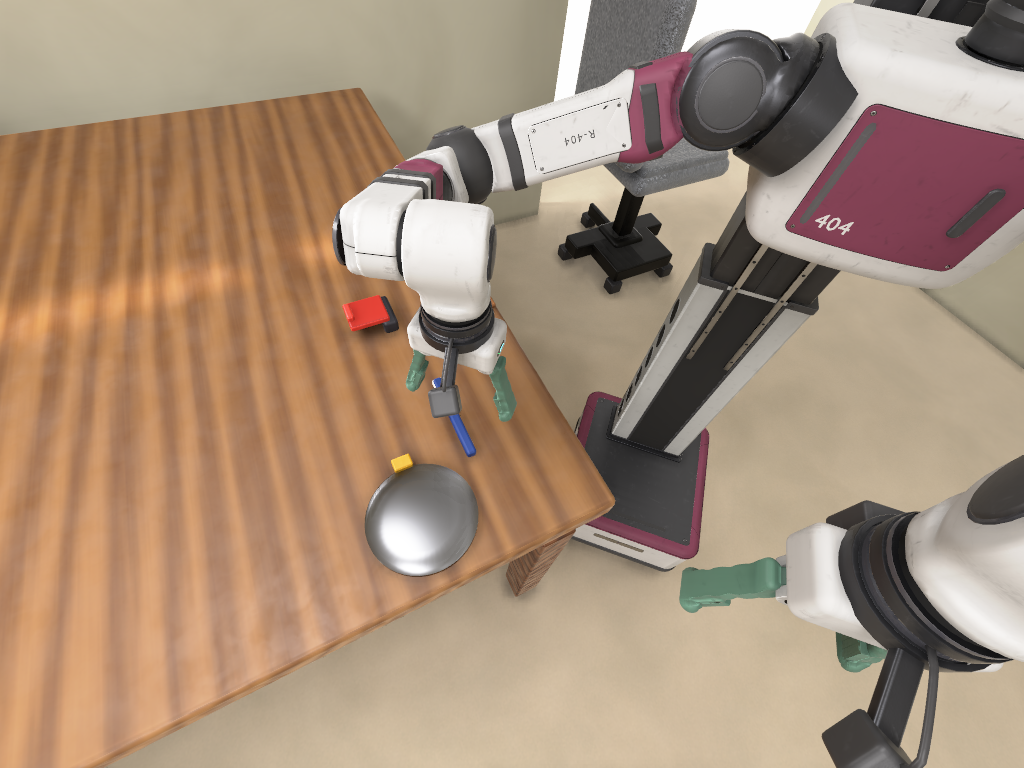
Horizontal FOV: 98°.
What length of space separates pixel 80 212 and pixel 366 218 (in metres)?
1.006

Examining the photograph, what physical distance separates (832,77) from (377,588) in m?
0.727

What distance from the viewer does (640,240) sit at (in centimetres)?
201.1

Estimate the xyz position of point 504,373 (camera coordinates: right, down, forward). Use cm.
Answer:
(-0.8, -1.1, 46.9)

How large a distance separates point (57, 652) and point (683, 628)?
4.346ft

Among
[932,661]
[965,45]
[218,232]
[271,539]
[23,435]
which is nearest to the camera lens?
[932,661]

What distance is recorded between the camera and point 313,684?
1.136 meters

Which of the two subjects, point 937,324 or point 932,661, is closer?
point 932,661

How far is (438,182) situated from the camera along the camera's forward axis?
0.441 metres

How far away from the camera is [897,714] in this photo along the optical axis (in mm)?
193

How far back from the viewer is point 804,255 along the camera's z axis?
0.524 m

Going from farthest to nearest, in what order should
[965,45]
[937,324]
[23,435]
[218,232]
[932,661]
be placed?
[937,324] > [218,232] > [23,435] > [965,45] > [932,661]

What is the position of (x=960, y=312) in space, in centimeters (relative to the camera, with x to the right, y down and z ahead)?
(207.6, -33.1, 205.9)

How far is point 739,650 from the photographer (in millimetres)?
1252

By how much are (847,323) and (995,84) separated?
1.979m

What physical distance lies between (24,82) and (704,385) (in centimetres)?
184.0

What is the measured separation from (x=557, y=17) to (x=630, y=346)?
121.4 centimetres

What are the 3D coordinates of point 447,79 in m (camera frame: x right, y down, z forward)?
(-0.227, -1.073, 1.568)

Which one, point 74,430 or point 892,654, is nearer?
point 892,654

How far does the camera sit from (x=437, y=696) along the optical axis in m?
1.142

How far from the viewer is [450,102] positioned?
1.634 metres

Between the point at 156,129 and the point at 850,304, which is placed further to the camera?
the point at 850,304

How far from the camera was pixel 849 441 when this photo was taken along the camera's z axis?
165.9cm
